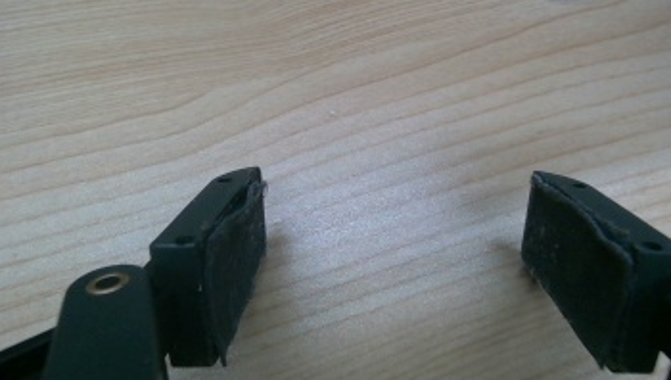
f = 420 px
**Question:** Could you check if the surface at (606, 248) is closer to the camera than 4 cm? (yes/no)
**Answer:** No

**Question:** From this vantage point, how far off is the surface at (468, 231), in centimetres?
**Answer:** 10.9 cm from the camera.

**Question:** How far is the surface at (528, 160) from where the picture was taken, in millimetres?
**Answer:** 118 mm or so.

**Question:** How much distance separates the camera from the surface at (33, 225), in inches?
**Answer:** Close to 4.5 in.

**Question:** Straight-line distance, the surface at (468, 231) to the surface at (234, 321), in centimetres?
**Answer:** I'd say 6.3 cm.

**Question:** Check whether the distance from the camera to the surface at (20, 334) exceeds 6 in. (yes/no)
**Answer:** No

